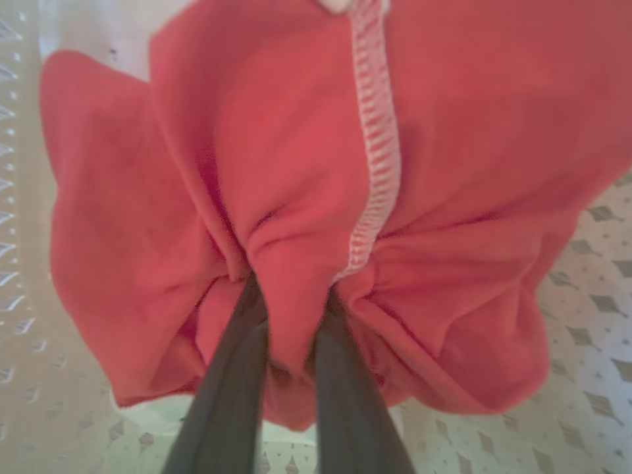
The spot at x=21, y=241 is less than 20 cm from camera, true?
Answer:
yes
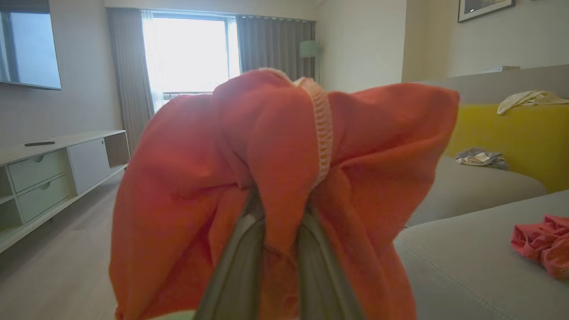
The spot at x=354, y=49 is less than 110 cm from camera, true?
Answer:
no
